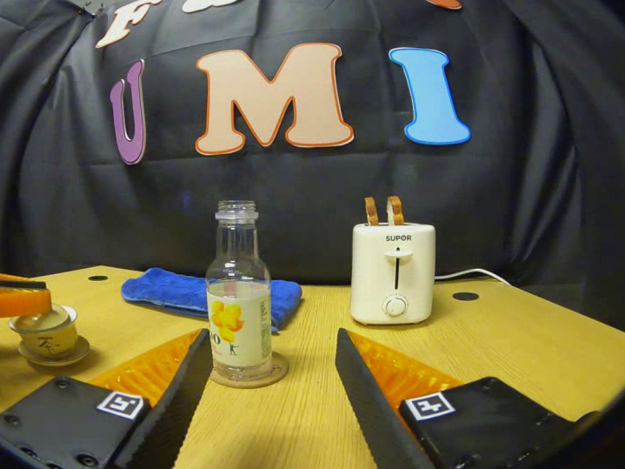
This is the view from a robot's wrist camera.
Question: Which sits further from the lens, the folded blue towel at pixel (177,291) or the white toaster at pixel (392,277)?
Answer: the folded blue towel

